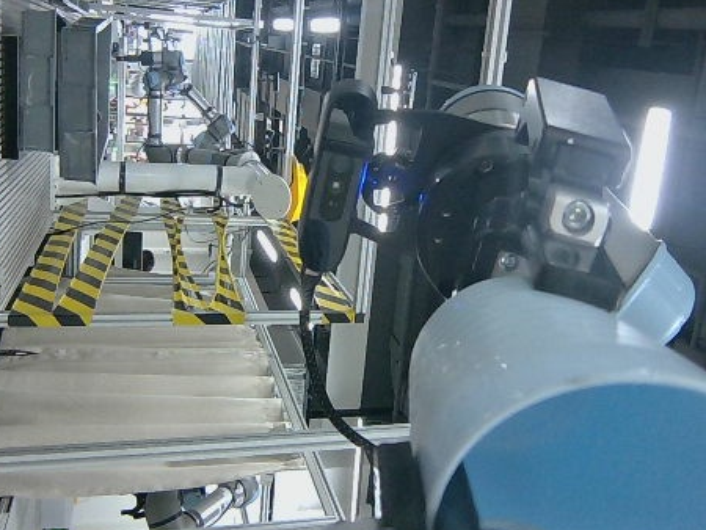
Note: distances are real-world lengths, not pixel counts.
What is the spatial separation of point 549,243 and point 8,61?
183.5 cm

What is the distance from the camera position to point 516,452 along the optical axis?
0.681ft

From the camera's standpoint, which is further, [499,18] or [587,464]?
[499,18]

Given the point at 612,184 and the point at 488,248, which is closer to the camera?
the point at 612,184

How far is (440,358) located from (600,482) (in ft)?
0.21

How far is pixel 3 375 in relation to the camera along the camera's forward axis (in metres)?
2.59

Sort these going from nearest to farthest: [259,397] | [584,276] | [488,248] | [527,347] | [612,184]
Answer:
[527,347] → [584,276] → [612,184] → [488,248] → [259,397]

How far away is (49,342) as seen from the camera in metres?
2.84

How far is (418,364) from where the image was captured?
189 millimetres

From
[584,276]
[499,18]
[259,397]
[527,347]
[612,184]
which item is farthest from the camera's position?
[259,397]

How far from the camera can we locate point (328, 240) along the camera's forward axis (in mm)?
334

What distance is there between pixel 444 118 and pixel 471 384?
17.2 cm

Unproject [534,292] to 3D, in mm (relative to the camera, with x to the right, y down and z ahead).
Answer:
(48, 7, 193)

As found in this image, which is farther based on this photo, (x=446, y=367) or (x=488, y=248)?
(x=488, y=248)

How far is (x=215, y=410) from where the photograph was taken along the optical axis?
269.3 centimetres

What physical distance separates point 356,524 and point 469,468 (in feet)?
0.29

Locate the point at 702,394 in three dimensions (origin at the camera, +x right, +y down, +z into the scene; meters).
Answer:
(0.082, 0.031, 0.173)

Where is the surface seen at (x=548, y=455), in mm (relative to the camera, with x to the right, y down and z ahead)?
(54, 53, 206)

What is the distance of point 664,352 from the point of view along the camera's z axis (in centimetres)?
16.0

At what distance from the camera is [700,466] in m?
0.18

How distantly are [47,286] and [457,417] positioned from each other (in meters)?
2.03

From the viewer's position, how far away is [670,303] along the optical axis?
0.22 metres

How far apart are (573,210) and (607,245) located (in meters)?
0.03
